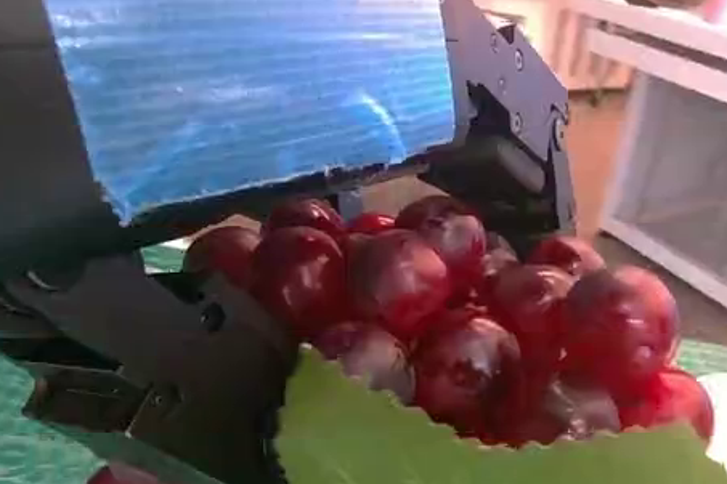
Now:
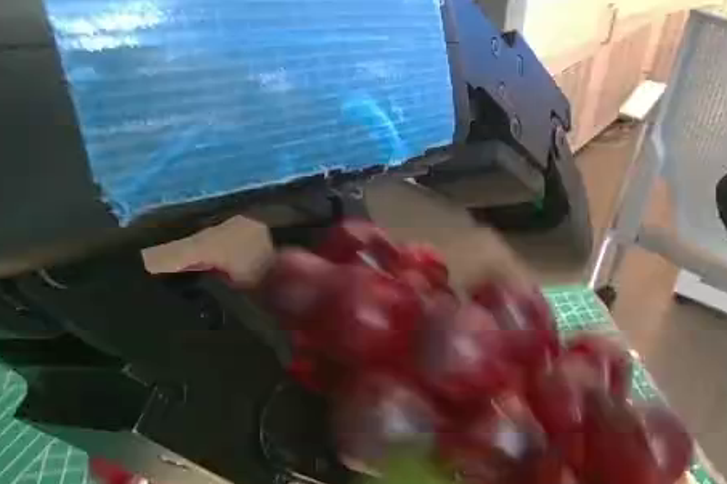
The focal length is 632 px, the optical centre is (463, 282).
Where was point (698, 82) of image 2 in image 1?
out of view
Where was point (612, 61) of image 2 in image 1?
out of view
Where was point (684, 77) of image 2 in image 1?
out of view
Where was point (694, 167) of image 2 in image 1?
out of view
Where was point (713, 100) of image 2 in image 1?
out of view
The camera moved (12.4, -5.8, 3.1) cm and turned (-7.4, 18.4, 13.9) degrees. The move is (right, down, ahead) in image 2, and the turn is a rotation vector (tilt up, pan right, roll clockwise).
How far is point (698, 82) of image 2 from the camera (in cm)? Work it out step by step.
In image 1: out of view, so can't triangulate
Depth: about 92.5 cm
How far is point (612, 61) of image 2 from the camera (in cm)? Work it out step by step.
In image 1: out of view, so can't triangulate
Depth: about 241.4 cm
